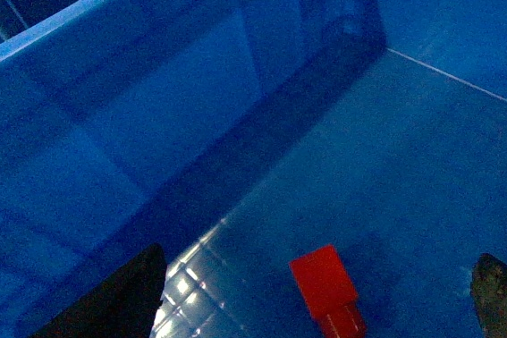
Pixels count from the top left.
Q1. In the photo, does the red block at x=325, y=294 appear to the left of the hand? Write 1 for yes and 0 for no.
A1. 0

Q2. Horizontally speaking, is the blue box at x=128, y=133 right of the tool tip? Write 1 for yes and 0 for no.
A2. 0

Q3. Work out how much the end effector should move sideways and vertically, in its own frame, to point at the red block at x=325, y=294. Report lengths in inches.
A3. 1 in right, 4 in down

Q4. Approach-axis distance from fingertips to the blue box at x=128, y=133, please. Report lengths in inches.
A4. 6 in

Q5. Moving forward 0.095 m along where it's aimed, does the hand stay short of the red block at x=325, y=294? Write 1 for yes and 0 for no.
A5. 0

